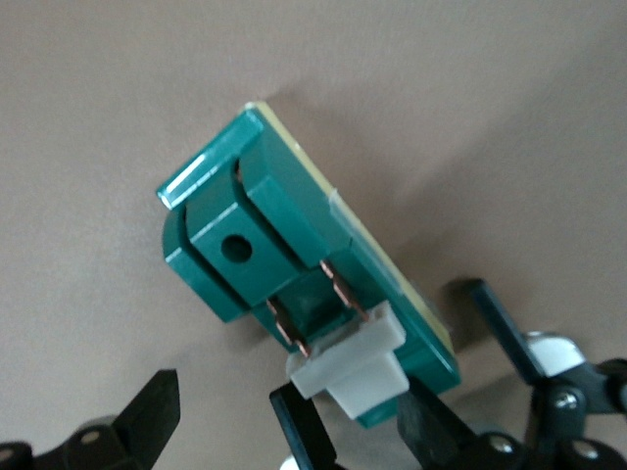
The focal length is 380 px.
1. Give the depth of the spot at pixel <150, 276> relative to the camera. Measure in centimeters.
about 16.7 cm
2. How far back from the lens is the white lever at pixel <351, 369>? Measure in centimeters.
about 11.9 cm
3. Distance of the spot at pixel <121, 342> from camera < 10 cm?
nope
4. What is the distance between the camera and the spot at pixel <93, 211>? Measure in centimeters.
about 15.8 cm
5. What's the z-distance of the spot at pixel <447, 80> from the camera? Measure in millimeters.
about 126 mm
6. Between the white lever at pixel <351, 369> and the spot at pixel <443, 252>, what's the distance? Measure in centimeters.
about 6.1 cm
